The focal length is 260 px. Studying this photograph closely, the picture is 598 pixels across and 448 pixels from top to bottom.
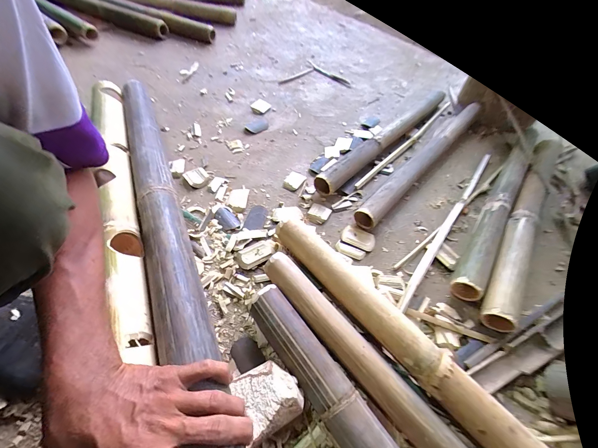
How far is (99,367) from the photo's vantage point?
24.0 cm

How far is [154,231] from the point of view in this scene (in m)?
0.399

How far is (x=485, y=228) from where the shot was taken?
527mm

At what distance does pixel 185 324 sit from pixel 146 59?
38.87 inches

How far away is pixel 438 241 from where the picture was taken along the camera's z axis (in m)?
0.543

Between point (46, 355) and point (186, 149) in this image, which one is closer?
point (46, 355)

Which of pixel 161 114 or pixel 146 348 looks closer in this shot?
pixel 146 348

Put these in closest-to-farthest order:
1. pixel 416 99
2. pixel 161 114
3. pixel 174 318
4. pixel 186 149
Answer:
pixel 174 318 < pixel 186 149 < pixel 161 114 < pixel 416 99

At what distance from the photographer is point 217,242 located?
0.506 meters

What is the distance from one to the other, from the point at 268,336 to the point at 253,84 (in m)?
0.790

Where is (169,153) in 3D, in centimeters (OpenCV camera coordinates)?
(-31.8, -17.4, 64.5)

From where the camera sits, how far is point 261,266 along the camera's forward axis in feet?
1.573

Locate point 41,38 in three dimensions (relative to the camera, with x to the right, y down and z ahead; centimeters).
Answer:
(-18.2, -13.2, 18.6)

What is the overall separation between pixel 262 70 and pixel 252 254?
74.5cm

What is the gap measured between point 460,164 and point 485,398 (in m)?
0.577

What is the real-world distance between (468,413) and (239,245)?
0.411 m

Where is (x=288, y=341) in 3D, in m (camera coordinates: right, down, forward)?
(-0.015, 0.160, 0.356)

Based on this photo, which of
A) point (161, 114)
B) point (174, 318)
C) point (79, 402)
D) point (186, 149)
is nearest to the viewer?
point (79, 402)

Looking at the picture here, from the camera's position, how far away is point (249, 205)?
57.3cm

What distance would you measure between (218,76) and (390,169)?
651mm

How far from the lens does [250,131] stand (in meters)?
0.721

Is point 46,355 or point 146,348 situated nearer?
point 46,355

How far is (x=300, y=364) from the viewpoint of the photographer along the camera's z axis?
1.132ft
